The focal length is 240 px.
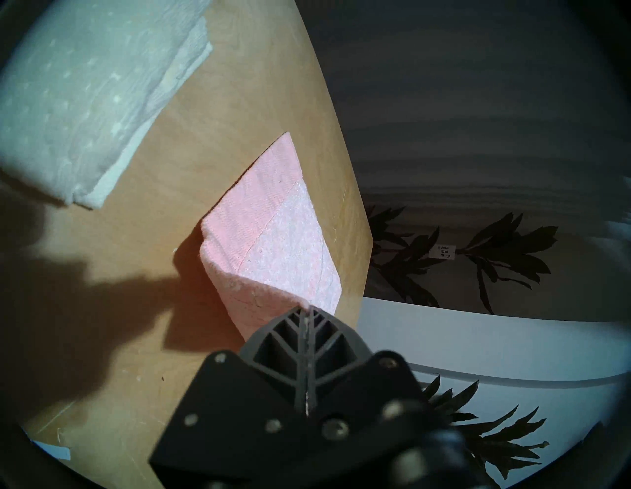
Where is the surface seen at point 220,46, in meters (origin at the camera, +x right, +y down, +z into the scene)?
(-0.076, -0.165, 0.176)

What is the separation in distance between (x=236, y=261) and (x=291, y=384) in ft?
0.520

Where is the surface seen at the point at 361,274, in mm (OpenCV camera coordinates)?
(143, 89, 681)

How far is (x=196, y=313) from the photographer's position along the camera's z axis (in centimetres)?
18.4

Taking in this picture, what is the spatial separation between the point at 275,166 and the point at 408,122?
0.885m

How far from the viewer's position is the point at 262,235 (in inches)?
9.79

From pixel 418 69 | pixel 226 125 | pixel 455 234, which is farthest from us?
pixel 455 234

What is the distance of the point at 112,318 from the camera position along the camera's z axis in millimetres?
125

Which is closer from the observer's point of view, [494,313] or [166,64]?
[166,64]

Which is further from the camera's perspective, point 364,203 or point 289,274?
point 364,203

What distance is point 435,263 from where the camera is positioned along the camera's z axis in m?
1.216

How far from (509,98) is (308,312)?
3.465 feet

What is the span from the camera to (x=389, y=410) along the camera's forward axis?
0.054 m

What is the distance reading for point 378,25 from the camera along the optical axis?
2.110 feet

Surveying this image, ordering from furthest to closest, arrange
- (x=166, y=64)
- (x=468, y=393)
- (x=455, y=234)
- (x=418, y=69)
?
(x=455, y=234), (x=468, y=393), (x=418, y=69), (x=166, y=64)

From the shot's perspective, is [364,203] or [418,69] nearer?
[418,69]

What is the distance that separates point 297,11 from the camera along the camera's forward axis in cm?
27.0

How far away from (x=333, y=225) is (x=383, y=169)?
2.813 feet

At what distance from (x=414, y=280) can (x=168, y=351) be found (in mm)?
1319

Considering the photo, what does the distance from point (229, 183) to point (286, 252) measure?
114 millimetres

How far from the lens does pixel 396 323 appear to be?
2.799 ft

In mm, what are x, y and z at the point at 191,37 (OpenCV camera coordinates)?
(-84, -144, 139)

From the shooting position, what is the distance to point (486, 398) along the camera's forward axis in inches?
41.21
